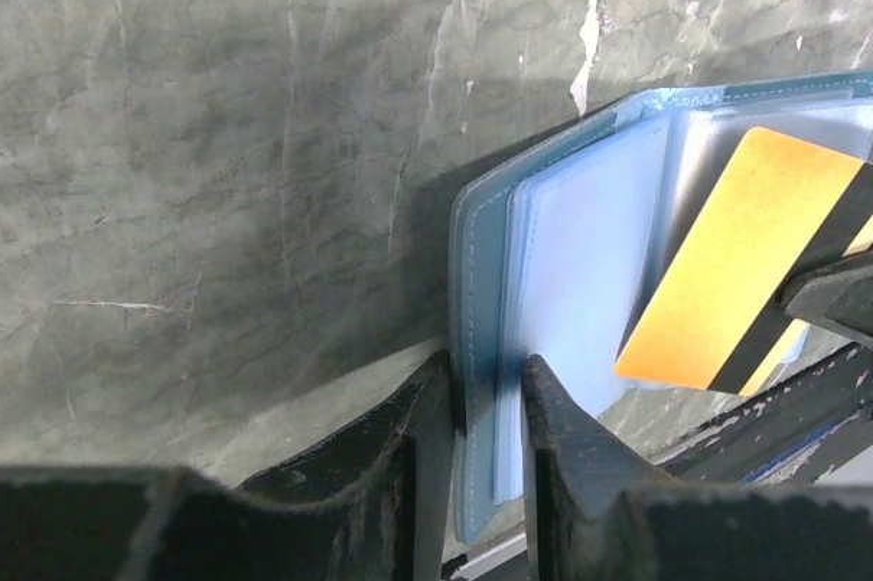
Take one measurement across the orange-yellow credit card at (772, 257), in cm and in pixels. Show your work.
Actual size ≈ 8.2 cm
Opposite edges: (697, 388), (834, 152)
Apparent size = √((834 − 697)² + (388 − 152)²) = 273 px
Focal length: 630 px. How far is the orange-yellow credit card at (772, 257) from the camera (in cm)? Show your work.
Distance = focal length × actual size / apparent size = 630 × 8.2 / 273 = 18.9 cm
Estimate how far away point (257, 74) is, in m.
0.107
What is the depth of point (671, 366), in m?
0.196
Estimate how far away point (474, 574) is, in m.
0.228
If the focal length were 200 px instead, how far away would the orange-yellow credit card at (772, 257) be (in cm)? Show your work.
Distance = focal length × actual size / apparent size = 200 × 8.2 / 273 = 6.0 cm
